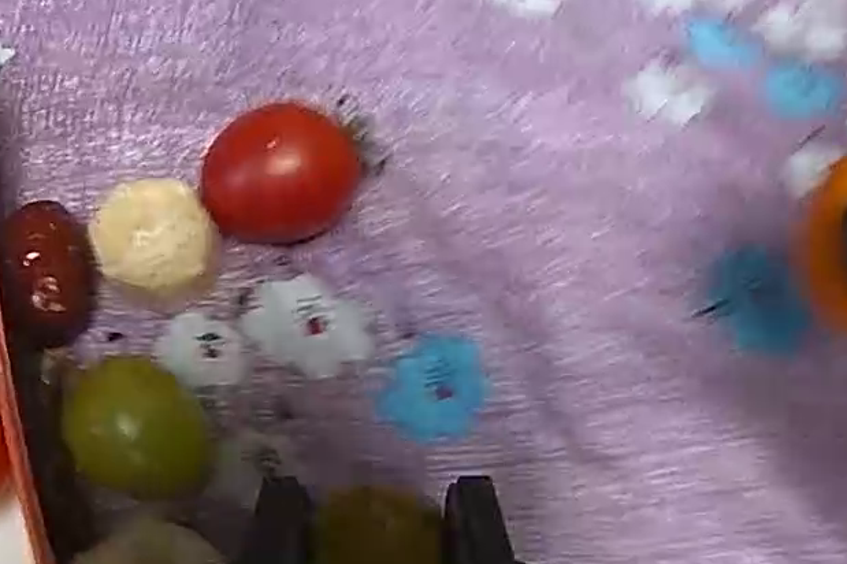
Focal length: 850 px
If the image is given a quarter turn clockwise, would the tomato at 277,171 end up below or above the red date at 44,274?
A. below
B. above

A

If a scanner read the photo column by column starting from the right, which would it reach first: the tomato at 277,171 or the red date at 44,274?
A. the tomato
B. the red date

A

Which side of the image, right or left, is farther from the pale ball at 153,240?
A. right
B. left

A

